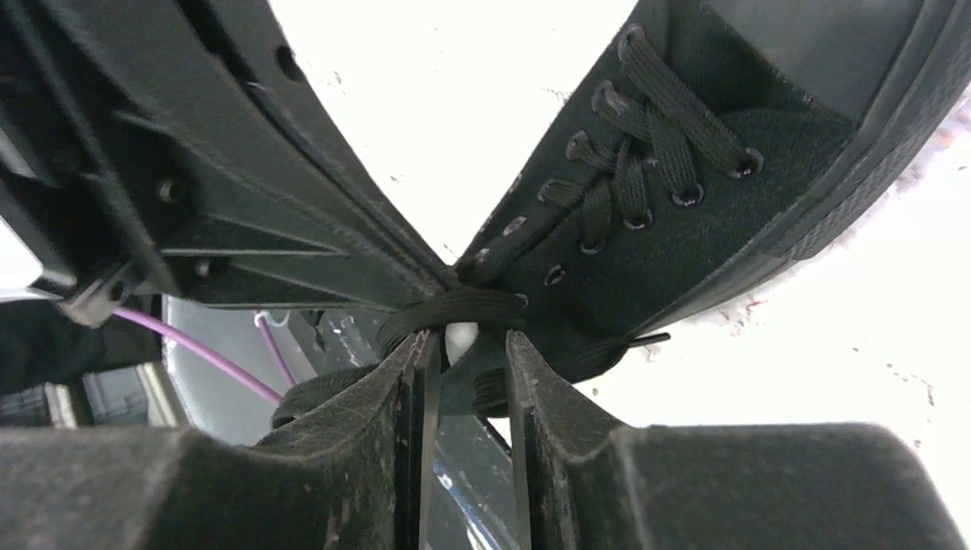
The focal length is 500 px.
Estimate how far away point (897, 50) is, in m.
0.107
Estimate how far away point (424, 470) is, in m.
0.117
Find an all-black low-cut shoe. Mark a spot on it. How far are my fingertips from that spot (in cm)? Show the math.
Where the fingertips would meet: at (470, 341), depth ≈ 14.9 cm
All-black low-cut shoe: at (757, 108), depth ≈ 12.2 cm
Forward = object depth - fingertip depth = 12.2 - 14.9 = -2.7 cm
Right of the fingertips ≈ 7.2 cm
Down from the fingertips ≈ -6.1 cm
Total distance = √(forward² + right² + down²) = √((-2.7)² + 7.2² + (-6.1)²) = 9.8 cm
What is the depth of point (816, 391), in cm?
16.3
